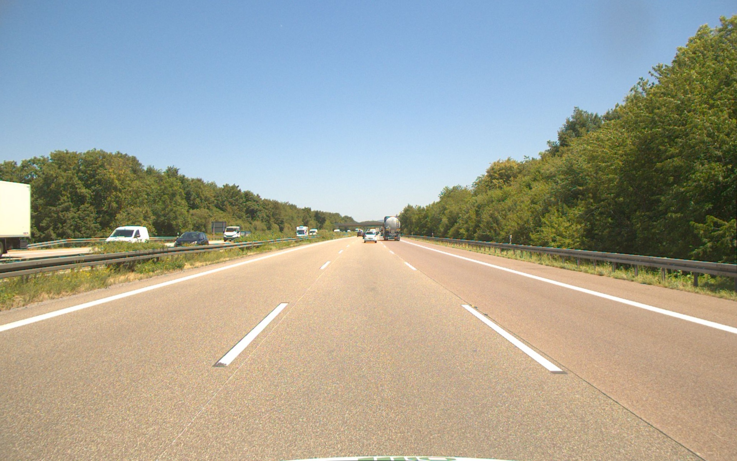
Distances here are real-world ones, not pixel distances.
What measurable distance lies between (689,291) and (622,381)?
37.7 ft

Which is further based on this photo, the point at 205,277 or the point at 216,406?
the point at 205,277

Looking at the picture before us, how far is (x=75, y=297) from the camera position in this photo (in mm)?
14261

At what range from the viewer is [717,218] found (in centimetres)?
2750

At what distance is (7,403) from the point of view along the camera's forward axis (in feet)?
17.8

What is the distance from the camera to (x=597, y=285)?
17.8 m

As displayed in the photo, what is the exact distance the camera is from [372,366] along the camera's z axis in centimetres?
706

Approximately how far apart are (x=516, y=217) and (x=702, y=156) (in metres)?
33.8

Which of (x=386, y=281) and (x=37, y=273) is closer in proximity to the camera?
(x=37, y=273)

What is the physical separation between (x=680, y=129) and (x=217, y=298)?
24591 millimetres

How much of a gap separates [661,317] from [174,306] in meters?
9.23

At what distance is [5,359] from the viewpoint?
728 centimetres

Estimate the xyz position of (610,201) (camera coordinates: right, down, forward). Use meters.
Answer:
(11.67, -1.19, 30.61)

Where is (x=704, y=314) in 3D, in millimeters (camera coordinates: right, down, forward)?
(6247, 1573, 11738)

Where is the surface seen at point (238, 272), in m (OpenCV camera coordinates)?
(-4.78, 1.55, 21.85)

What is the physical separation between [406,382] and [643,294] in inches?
440

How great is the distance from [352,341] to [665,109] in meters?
27.0

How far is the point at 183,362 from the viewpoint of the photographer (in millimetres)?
7104

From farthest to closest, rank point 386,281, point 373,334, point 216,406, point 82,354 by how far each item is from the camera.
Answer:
point 386,281 > point 373,334 > point 82,354 > point 216,406

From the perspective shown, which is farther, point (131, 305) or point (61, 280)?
point (61, 280)

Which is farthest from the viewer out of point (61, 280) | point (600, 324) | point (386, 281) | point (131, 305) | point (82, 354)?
point (386, 281)

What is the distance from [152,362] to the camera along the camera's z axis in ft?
23.1

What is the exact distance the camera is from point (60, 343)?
8195mm
